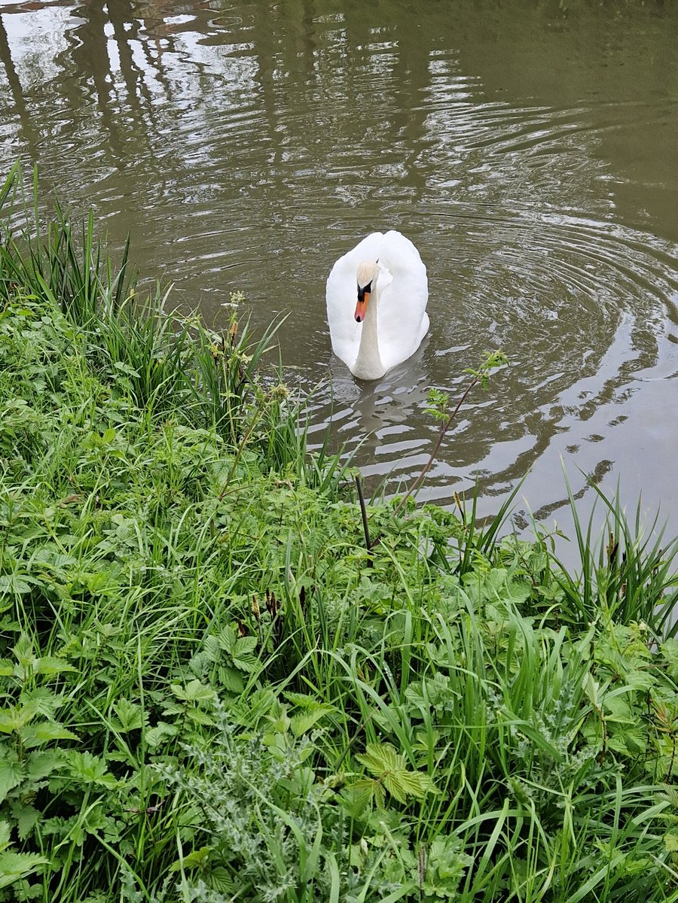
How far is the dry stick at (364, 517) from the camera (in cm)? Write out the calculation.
Edge pixels: (357, 474), (369, 551)
Real size ~ 27.1 cm
Apparent size = sqrt((369 - 357)**2 + (551 - 474)**2) = 78 px
Focal length ~ 890 px
Distance from the camera = focal length * real size / apparent size = 890 * 27.1 / 78 = 309.2 cm
